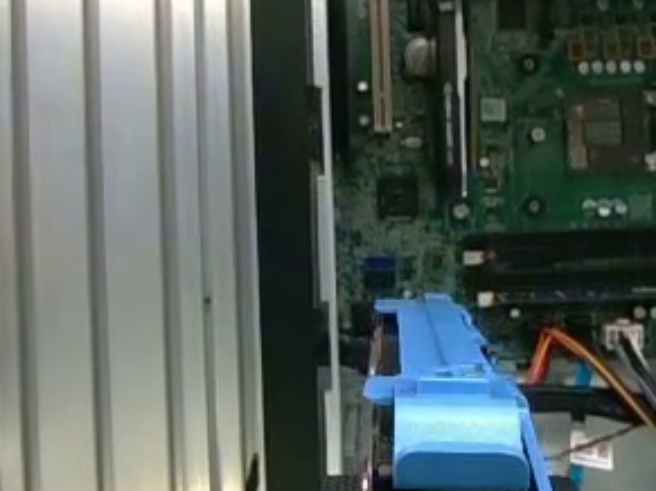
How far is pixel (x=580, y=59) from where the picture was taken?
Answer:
45.6 centimeters.
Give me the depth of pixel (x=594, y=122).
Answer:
45.7 centimeters.
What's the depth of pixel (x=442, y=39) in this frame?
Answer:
39.4 centimeters.
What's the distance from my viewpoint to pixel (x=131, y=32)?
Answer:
49.0 centimeters.
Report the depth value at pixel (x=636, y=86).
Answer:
45.5 centimeters.
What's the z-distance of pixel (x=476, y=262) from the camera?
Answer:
44.9 centimeters.
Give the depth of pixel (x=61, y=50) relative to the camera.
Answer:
49.3 centimeters.
